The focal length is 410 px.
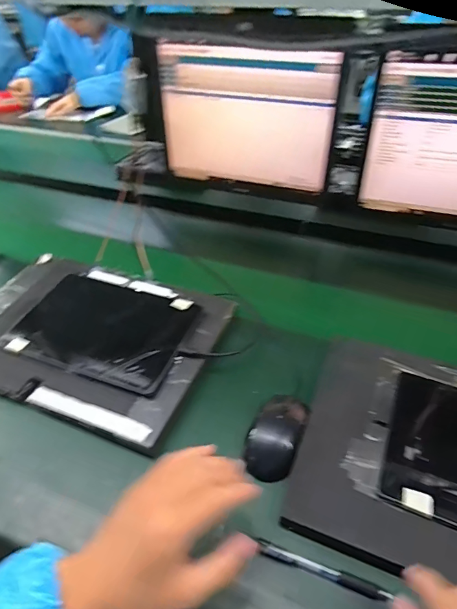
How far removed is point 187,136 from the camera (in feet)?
2.738

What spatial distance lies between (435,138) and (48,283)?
0.669 m

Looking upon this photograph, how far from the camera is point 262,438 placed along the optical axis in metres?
0.472

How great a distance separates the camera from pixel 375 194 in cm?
75.3

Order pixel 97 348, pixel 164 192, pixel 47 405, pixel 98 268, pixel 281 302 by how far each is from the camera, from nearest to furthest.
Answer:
pixel 47 405
pixel 97 348
pixel 98 268
pixel 281 302
pixel 164 192

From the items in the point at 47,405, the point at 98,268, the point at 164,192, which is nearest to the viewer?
the point at 47,405

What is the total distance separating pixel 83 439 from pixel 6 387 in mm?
133

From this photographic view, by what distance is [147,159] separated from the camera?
1.089 meters

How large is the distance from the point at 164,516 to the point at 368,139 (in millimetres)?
654

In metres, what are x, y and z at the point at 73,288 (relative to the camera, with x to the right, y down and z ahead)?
(-0.239, -0.024, 0.627)

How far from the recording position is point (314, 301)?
815 mm

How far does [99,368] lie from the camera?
53.6cm

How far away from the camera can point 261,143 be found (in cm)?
80.1

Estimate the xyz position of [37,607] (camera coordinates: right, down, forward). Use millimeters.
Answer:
(-135, 214, 288)

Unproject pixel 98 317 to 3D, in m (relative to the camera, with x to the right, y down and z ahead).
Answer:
(-0.188, 0.018, 0.591)

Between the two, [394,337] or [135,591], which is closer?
[135,591]

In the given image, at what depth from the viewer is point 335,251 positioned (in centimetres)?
84.5

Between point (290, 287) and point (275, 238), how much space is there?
0.411 ft

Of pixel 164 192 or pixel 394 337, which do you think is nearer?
pixel 394 337

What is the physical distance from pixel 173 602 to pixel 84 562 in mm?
73

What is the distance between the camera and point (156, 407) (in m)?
0.504

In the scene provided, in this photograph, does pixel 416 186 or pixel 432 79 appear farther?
pixel 416 186

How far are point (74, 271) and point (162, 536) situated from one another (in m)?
0.509
